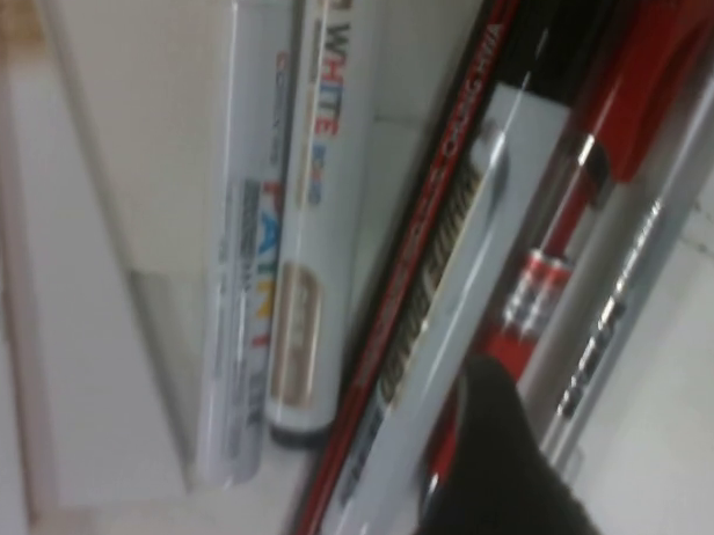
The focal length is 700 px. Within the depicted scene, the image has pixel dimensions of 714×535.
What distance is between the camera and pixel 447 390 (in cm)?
16.4

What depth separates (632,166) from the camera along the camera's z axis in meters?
0.148

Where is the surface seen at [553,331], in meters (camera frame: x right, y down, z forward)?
(0.048, 0.016, 0.172)

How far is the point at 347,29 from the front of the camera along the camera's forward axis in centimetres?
14.4

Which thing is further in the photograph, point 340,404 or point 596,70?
point 340,404

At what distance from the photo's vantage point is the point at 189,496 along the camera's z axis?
19.1 cm

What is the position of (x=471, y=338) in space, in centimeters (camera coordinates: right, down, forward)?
(2.6, 1.6, 16.1)

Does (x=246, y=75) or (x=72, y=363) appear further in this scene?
(x=72, y=363)

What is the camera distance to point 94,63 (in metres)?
0.158

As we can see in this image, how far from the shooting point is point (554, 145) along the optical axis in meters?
0.145

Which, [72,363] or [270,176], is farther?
[72,363]

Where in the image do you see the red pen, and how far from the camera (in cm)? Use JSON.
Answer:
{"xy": [585, 184], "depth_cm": 14.9}

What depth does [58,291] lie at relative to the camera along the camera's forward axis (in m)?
0.175

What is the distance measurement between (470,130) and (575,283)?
1.85 inches

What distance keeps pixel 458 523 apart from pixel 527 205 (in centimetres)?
9.3

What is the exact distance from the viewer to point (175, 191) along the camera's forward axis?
16.5 cm

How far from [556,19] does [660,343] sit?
0.082 meters

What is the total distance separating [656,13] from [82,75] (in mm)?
122
